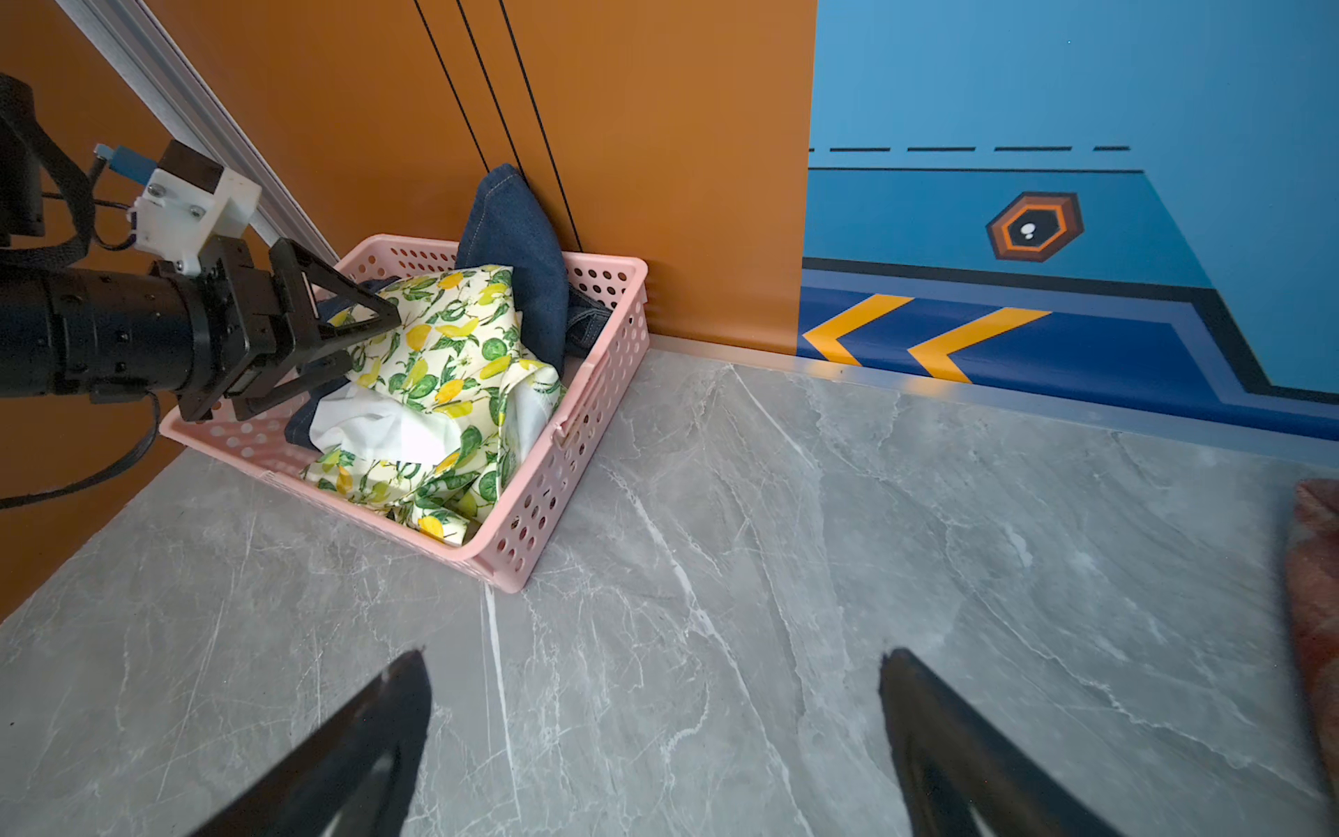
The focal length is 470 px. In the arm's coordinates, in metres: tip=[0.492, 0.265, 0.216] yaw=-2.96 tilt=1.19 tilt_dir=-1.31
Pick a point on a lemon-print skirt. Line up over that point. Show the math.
Lemon-print skirt: at (441, 347)
Going straight down, the gripper lands at: (724, 775)
Error right in the picture ≈ -0.175 m
Error up in the picture ≈ 0.233 m
Picture right, in the arm's axes = (cos(yaw), sin(yaw)) = (cos(-2.96), sin(-2.96)) = (-0.984, -0.181)
Picture up, in the arm's axes = (-sin(yaw), cos(yaw)) = (0.181, -0.984)
Move = error right × picture right + error up × picture up = -0.175 × (-0.984, -0.181) + 0.233 × (0.181, -0.984) = (0.214, -0.198) m
Target = tip + move = (0.492, 0.265) + (0.214, -0.198) = (0.706, 0.067) m
Length of the move = √(0.214² + (-0.198)²) = 0.292 m
Lined up before moving (within 0.02 m)? 0.292 ≥ 0.02, so no
